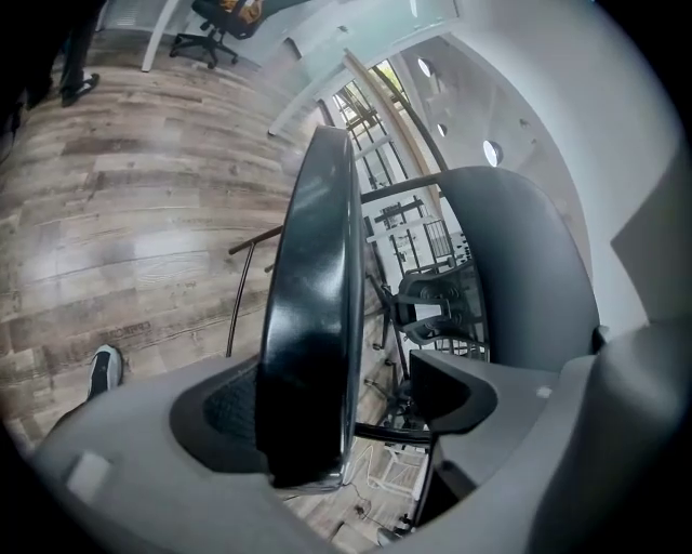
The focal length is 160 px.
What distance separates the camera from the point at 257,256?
71.9 cm

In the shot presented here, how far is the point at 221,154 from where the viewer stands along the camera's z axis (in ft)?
2.020

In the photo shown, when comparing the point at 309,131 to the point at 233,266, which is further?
the point at 309,131

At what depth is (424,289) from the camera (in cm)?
100.9

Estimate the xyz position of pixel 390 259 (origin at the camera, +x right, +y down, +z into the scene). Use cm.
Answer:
(50.0, -17.1, 174.7)

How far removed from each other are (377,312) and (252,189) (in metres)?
1.320

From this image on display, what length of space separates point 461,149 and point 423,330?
7004 mm

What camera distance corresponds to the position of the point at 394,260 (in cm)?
175.5

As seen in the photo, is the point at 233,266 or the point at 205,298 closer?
the point at 205,298

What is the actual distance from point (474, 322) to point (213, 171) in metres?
1.562

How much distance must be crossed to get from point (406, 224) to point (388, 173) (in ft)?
2.410

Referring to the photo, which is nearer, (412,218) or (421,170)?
(421,170)

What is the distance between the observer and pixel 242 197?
2.305 ft

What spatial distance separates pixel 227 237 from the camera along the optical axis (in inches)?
24.33

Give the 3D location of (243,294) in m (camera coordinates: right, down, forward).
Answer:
(-0.436, 0.087, 0.630)

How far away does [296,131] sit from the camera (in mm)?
1161

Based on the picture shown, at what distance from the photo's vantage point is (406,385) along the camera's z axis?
1.598 meters

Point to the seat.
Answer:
(314, 292)
